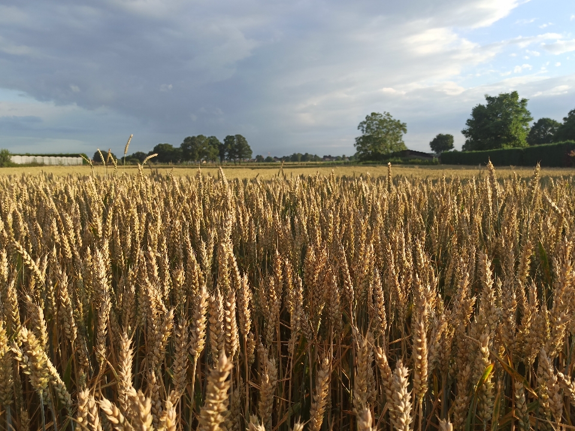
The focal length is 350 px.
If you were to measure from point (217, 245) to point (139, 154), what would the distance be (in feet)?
248

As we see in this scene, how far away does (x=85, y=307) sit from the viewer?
1.40 meters

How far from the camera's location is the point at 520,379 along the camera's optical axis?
95cm

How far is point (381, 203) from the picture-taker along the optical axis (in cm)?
306

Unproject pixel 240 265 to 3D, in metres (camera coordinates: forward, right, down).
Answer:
(2.10, -0.28, 0.30)

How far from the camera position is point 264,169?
16766 mm

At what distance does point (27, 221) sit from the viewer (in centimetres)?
283

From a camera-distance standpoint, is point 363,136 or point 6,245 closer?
point 6,245

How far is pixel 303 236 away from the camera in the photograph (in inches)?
86.3

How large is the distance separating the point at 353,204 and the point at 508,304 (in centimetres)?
205

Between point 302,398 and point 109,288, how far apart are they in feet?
2.96

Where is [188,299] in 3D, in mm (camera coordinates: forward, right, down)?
(1751, -498, 420)

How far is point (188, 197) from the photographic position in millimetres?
3512

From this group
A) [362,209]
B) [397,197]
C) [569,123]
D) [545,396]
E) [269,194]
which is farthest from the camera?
[569,123]

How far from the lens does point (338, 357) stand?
1.29 metres

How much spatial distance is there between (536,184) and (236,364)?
128 inches

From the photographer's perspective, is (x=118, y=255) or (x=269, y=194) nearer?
(x=118, y=255)

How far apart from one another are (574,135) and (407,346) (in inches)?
2332

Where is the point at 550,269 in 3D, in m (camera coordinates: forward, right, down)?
(1.98, 1.49, 0.31)

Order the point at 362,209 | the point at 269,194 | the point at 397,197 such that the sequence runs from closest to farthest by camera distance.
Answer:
the point at 362,209
the point at 397,197
the point at 269,194

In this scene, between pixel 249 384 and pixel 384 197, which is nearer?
pixel 249 384

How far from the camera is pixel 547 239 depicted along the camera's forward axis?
213 cm

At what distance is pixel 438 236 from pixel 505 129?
185 ft
